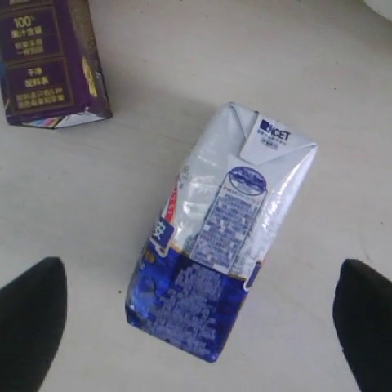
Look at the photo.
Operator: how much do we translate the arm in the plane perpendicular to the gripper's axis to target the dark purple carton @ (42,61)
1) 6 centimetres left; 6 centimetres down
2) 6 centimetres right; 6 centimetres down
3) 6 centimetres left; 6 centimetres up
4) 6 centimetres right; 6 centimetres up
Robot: 3)
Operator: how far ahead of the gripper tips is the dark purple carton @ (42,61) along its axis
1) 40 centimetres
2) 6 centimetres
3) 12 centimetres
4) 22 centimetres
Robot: 2)
